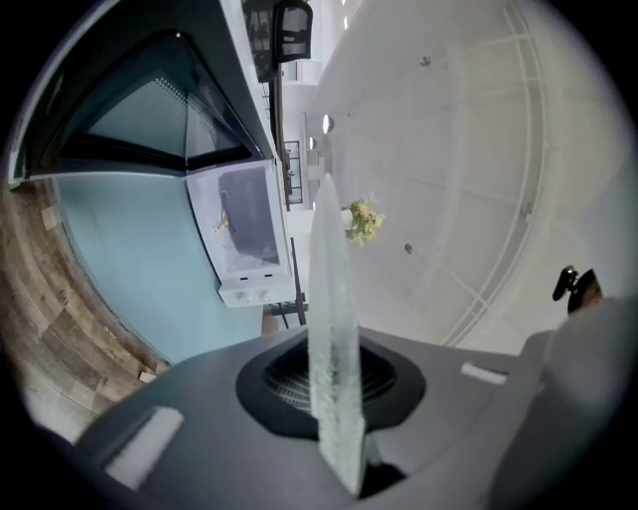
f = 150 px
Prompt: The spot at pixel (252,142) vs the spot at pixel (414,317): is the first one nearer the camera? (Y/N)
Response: Y.

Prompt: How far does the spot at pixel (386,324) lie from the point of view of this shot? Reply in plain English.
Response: Estimated at 2.92 m.

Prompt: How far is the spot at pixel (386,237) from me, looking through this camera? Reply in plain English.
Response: Maybe 3.89 m.

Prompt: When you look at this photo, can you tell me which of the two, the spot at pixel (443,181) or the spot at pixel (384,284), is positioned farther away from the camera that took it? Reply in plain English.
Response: The farther one is the spot at pixel (384,284).

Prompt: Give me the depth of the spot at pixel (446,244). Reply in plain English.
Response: 2.25 m, roughly.

